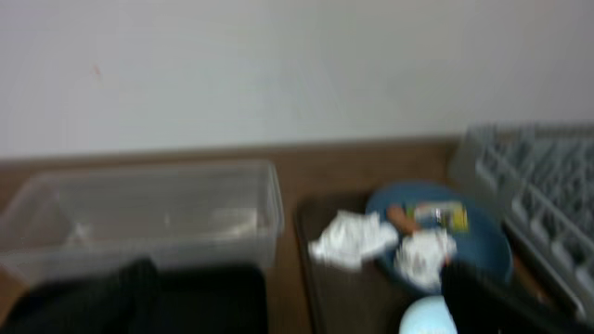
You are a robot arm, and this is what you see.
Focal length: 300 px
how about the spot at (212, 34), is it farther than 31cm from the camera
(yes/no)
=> Yes
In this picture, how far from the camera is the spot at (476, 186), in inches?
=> 21.1in, roughly.
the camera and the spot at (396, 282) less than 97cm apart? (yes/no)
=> Yes
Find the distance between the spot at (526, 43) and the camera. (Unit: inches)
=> It's roughly 24.0in from the lens.
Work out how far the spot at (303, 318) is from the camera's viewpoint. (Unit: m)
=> 0.370m, roughly.
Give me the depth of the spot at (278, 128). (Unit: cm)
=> It's about 62.6cm away.
